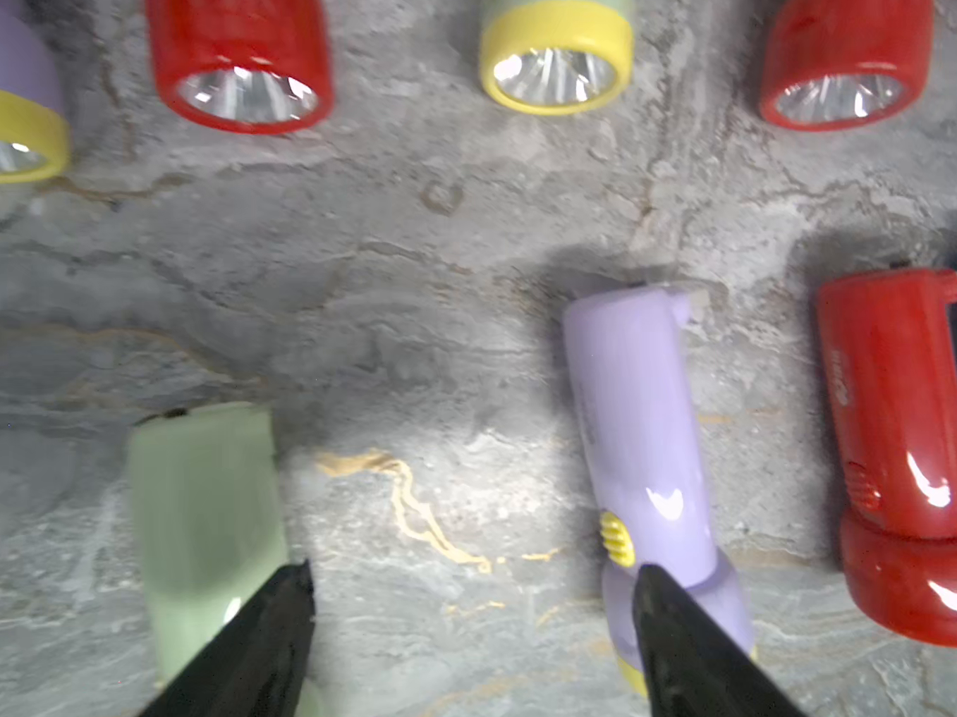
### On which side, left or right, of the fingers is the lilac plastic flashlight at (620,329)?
right

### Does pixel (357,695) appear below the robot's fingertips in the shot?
yes

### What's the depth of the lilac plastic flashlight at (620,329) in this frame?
approximately 149 millimetres

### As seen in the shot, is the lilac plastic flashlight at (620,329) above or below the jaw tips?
above

